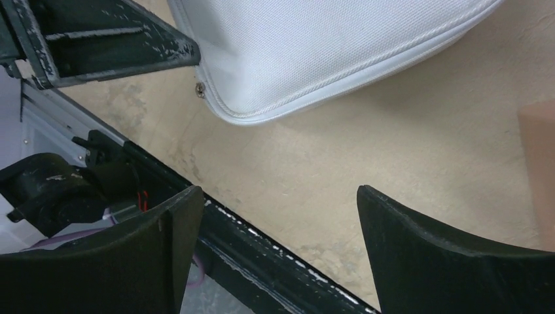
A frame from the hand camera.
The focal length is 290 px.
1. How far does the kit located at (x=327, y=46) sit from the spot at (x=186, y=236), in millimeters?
~139 millimeters
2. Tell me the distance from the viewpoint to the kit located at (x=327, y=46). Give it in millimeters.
~180 millimeters
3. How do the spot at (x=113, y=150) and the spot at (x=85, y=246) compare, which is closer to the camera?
The spot at (x=85, y=246)
